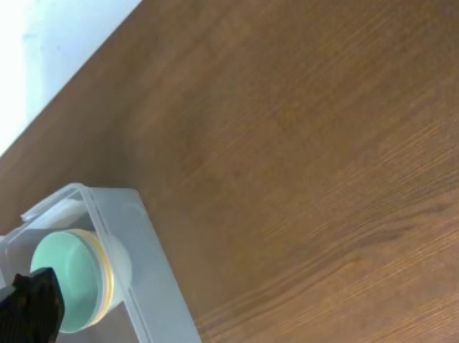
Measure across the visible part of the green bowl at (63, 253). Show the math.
Real size ~ 11.7 cm
Edge pixels: (49, 234), (91, 322)
Size in pixels = sqrt((91 - 49)**2 + (322 - 234)**2) = 98 px
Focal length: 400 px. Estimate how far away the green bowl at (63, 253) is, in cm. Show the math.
Distance = focal length * real size / size in pixels = 400 * 11.7 / 98 = 47.8 cm
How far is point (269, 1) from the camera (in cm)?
45.8
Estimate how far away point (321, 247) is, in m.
0.417
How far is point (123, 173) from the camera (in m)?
0.541
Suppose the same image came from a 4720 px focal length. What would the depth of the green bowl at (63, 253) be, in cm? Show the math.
Distance = focal length * real size / size in pixels = 4720 * 11.7 / 98 = 563.5 cm
